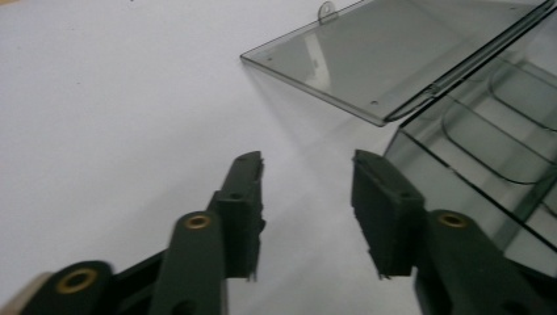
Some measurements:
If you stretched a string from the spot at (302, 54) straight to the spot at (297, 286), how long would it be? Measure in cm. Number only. 16.2
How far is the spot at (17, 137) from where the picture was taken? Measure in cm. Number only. 16.3
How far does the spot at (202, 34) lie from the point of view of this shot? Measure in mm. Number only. 223
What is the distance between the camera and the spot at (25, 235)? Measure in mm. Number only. 133
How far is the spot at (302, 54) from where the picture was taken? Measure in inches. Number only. 8.5
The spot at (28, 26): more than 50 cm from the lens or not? no
